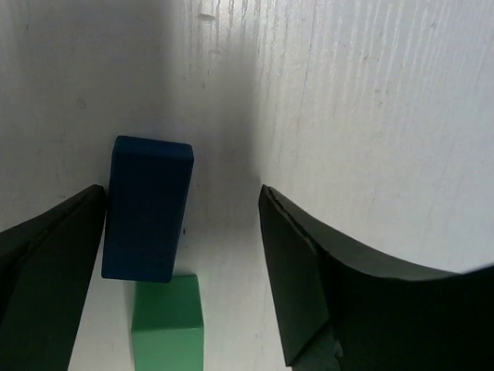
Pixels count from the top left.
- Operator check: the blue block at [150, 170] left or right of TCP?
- Left, that's it.
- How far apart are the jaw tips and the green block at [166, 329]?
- 5.5 cm in a straight line.
